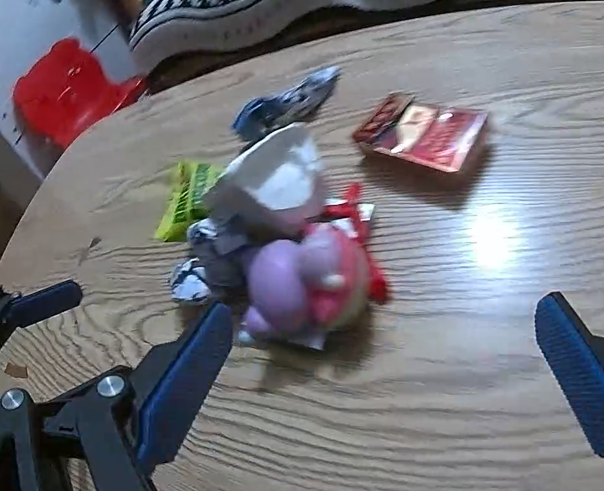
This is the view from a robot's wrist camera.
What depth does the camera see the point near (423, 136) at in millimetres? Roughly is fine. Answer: roughly 251 millimeters
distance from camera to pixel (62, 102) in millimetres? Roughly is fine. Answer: roughly 1099 millimeters
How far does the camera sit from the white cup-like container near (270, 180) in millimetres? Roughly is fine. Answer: roughly 222 millimeters
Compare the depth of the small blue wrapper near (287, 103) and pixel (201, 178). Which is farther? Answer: the small blue wrapper near (287, 103)
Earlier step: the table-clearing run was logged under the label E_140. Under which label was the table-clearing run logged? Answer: The run was logged under the label E_140.
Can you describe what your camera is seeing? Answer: A wooden table holds a small pile of crumpled wrappers, a whitish cup-like object and a purple and pink toy, with a red packet lying nearby and parts of a gripper at the edges.
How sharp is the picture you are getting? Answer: Somewhat blurry, with soft detail.
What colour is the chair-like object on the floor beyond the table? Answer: It is bright red.
